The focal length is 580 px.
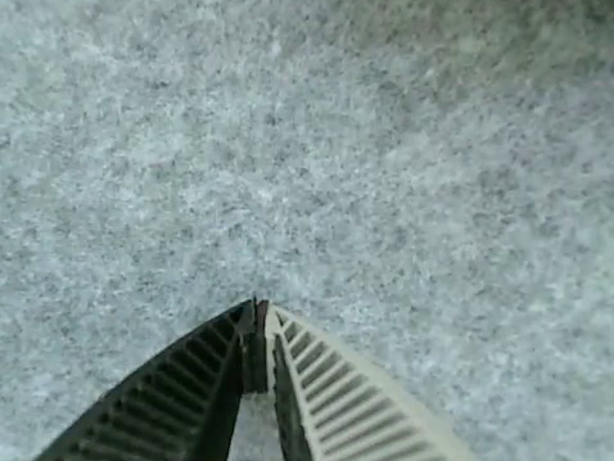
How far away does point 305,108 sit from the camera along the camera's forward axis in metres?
0.112

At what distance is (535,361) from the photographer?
0.386 feet

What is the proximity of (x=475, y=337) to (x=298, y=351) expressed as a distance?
0.039 m

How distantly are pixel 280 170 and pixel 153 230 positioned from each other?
1.15 inches

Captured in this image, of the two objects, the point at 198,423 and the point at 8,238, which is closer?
the point at 198,423

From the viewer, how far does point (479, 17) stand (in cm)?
10.8

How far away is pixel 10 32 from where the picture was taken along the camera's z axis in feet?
0.373

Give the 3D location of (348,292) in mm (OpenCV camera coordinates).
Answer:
(8, 12, 118)

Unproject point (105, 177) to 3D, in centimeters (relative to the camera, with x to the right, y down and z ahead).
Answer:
(-4.1, -1.1, 11.7)

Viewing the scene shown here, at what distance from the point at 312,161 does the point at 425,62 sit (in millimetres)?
28

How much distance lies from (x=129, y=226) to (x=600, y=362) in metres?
0.098

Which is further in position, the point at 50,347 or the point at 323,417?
the point at 50,347

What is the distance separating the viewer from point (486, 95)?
11.0 cm

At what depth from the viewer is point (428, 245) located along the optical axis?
0.378 feet

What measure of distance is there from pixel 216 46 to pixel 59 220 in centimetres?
4.8

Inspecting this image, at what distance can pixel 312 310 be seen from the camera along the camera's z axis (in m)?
0.119

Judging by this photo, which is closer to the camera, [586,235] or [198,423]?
[198,423]

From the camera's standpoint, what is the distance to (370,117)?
112mm

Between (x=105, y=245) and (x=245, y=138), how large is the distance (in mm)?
37

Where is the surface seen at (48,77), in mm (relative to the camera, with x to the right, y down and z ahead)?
(-52, -31, 115)

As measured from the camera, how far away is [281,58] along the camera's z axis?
0.111 meters
